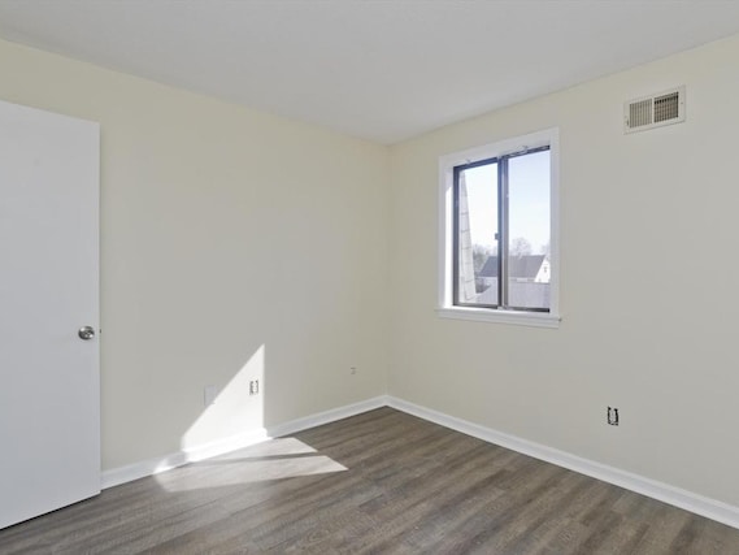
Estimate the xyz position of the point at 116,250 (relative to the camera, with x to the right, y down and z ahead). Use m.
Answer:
(-1.56, -0.17, 2.64)

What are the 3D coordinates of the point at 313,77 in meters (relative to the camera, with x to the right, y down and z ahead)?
(-0.35, -1.27, 2.68)

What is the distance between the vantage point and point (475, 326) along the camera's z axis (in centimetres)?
339

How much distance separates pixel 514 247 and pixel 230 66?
2324 millimetres

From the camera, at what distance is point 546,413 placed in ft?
9.63

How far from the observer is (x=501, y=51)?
7.61ft

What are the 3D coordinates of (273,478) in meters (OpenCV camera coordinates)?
(-0.61, 1.28, 2.68)

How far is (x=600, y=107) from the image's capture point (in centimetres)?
263

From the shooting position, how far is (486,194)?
3450mm

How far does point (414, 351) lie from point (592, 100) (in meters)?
2.45

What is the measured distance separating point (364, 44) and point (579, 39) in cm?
115

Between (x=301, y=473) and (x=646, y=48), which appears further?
(x=301, y=473)

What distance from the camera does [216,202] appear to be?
9.99 feet

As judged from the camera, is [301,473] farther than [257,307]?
No

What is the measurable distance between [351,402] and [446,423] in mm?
893

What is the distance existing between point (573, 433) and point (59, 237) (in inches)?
132

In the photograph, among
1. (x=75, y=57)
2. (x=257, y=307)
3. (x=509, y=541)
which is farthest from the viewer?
(x=257, y=307)

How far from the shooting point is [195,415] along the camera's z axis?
2.97m

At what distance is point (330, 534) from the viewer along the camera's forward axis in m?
2.12

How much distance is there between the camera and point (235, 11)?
2.01 metres

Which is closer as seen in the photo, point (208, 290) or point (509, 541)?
point (509, 541)

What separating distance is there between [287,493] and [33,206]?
2123 mm

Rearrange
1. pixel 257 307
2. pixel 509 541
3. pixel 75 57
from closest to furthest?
pixel 509 541
pixel 75 57
pixel 257 307
